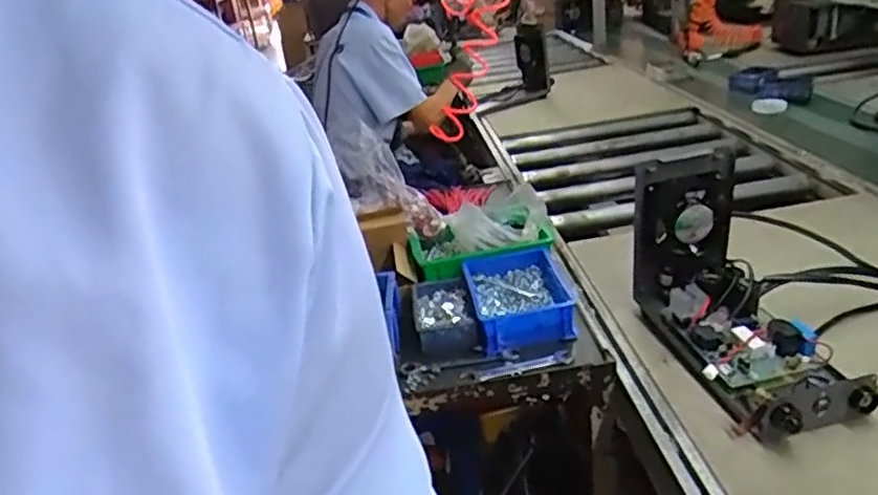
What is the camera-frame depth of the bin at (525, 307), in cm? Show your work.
Edges: (472, 306), (570, 288)
True size across the line of sight: about 16.2 cm
Apparent size = sqrt((570 - 472)^2 + (306 - 288)^2) = 100 px
Focal length: about 670 px
Depth = focal length * true size / apparent size = 670 * 16.2 / 100 = 108.5 cm
